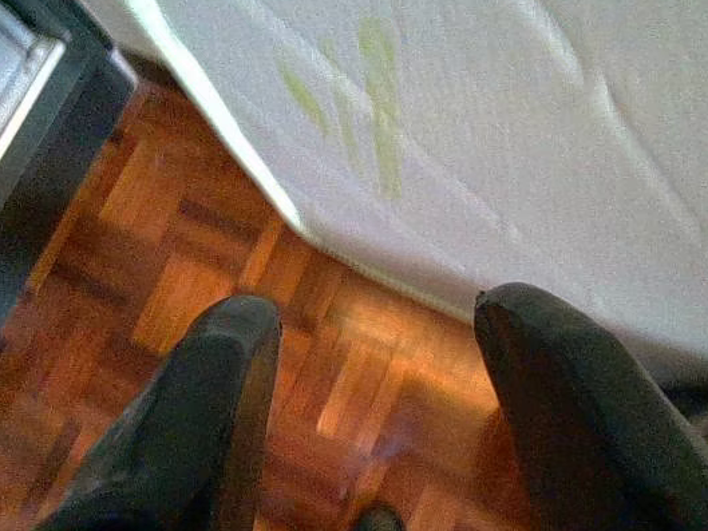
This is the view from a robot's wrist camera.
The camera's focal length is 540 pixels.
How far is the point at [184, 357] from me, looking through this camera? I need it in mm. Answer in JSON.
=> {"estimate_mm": 72}
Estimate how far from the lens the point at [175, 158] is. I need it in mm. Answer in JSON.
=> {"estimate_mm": 850}
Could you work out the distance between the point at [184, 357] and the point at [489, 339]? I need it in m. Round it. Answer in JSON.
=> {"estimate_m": 0.05}
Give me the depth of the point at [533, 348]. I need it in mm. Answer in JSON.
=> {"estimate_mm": 76}
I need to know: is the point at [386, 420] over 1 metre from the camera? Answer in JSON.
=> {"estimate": false}
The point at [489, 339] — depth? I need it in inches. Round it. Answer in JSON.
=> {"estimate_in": 4}
